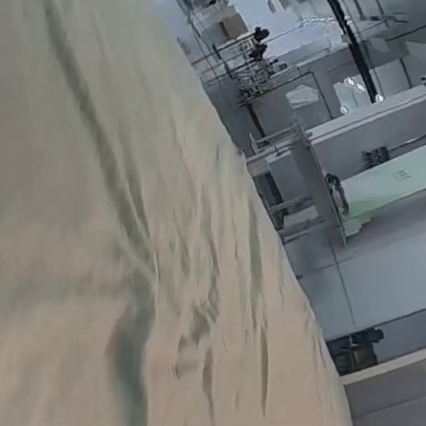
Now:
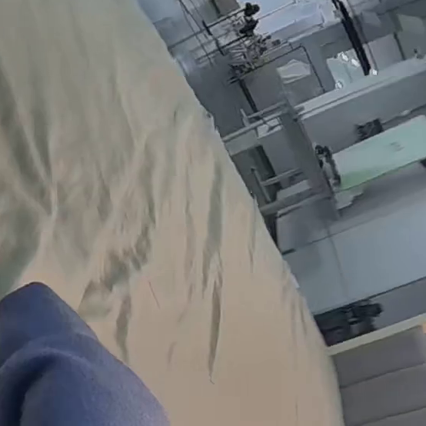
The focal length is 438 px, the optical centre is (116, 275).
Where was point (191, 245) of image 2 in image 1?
[242, 290]
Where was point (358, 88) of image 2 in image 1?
[366, 115]
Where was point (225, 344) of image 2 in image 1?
[271, 383]
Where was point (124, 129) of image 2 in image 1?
[188, 178]
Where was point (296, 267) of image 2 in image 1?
[309, 297]
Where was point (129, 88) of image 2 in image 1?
[185, 133]
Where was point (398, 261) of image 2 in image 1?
[404, 290]
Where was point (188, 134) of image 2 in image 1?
[228, 175]
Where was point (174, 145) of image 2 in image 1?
[221, 189]
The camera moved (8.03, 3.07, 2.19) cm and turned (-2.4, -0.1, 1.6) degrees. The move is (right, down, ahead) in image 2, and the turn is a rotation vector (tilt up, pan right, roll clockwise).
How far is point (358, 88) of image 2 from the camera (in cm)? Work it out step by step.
In image 1: (366, 115)
Lens distortion: too large to triangulate
Depth by eye ≈ 512.9 cm
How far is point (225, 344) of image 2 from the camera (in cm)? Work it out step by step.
In image 1: (271, 383)
Lens distortion: too large to triangulate
Depth by eye ≈ 58.3 cm
